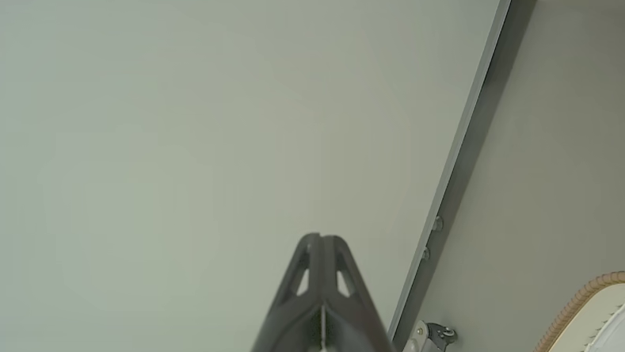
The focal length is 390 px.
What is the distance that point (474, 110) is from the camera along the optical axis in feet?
2.66

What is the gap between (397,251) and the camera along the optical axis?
861 millimetres

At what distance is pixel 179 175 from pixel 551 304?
2.175 ft

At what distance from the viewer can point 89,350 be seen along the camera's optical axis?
85.9 cm

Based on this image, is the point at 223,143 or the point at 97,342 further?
the point at 97,342

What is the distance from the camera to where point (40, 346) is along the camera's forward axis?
0.83 meters

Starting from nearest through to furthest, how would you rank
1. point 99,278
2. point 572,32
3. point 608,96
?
1. point 608,96
2. point 572,32
3. point 99,278

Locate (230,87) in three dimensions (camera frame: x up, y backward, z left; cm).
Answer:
(14.7, -66.8, 13.7)

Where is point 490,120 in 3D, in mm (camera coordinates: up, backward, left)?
(110, -785, -353)

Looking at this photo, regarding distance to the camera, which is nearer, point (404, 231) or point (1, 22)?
point (1, 22)

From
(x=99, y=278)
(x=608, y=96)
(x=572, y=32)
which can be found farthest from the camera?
(x=99, y=278)

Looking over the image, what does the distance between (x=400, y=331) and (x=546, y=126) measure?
631 mm

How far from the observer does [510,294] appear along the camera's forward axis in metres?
0.67

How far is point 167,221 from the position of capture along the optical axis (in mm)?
751

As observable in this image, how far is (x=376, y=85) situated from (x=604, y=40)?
33.0cm

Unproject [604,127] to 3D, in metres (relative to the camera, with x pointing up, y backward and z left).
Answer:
(0.067, -0.537, -0.400)

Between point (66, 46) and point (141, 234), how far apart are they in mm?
350

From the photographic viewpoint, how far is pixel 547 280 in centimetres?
59.9

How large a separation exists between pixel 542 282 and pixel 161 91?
0.69 m

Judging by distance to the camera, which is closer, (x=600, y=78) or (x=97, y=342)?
(x=600, y=78)

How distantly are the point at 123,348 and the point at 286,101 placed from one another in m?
0.69

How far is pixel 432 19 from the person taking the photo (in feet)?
2.18

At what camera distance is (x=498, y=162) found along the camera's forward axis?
2.443 feet
